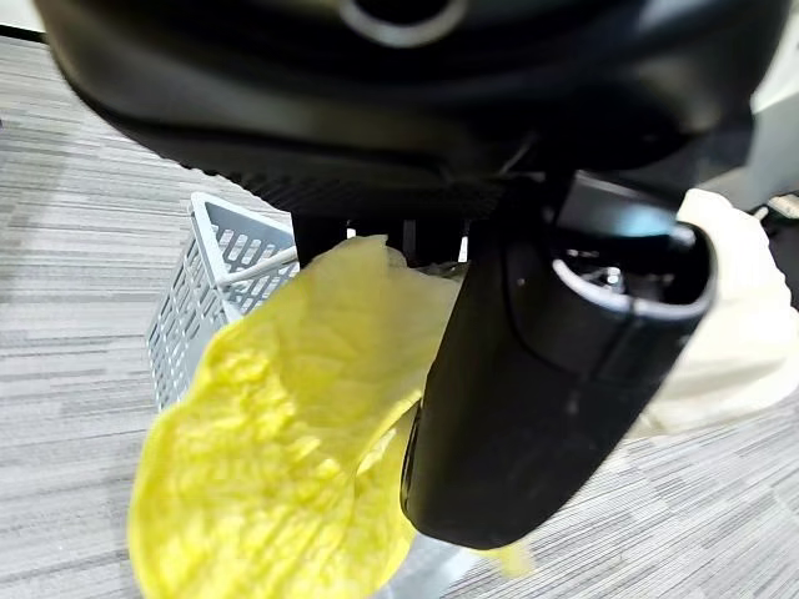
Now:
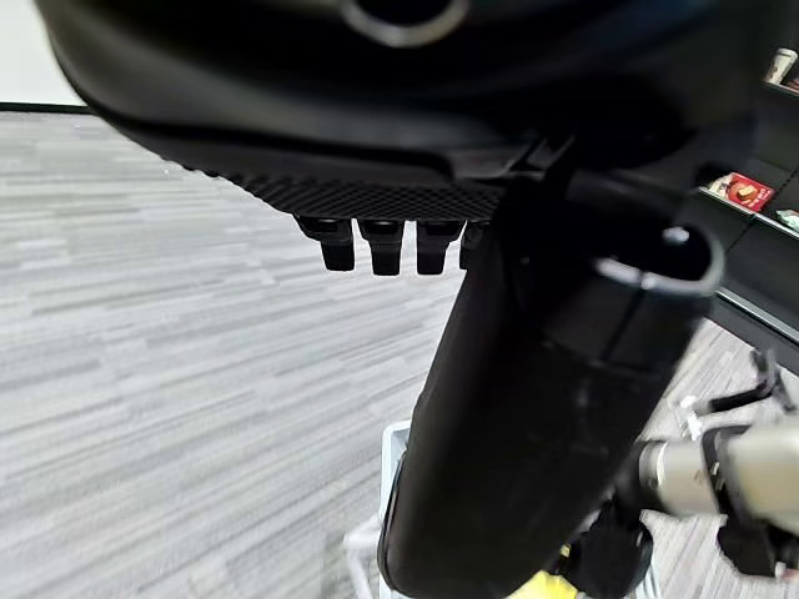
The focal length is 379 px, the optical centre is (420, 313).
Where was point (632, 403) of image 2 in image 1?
on the gripper
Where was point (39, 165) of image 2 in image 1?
hidden
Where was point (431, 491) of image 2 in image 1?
on the gripper
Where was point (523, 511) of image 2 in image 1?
on the gripper
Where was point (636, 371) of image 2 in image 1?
on the gripper
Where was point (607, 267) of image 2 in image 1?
moved
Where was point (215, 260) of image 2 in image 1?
hidden
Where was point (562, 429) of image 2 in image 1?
on the gripper
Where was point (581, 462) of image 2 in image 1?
on the gripper
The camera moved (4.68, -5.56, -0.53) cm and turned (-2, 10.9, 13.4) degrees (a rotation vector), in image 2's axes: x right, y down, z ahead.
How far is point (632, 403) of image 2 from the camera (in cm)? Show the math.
In image 1: it moves with the camera, so can't triangulate
Depth ≈ 5.7 cm
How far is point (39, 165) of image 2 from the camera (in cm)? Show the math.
In image 1: hidden, so can't triangulate
Depth ≈ 141.7 cm
